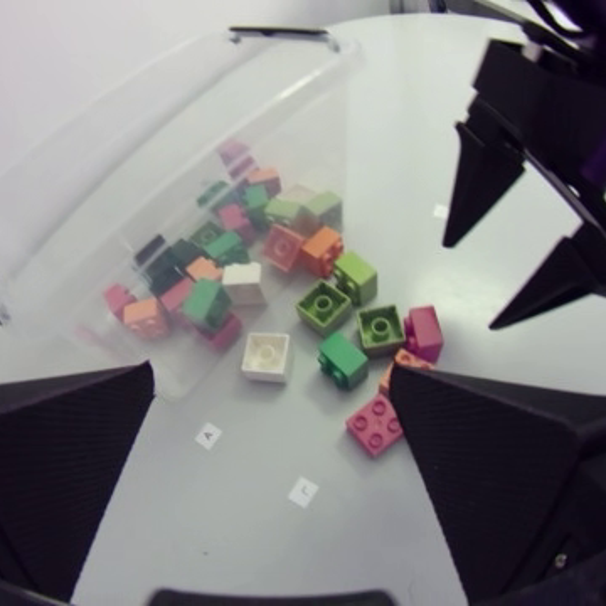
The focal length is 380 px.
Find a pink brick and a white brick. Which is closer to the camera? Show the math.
Pink brick: pixel (376, 426), depth: about 23.0 cm
White brick: pixel (265, 352), depth: about 28.4 cm
Depths: 23.0 < 28.4
Closer: pink brick
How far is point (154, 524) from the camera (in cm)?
23.4
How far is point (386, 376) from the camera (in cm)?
25.2
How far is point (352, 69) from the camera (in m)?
0.221
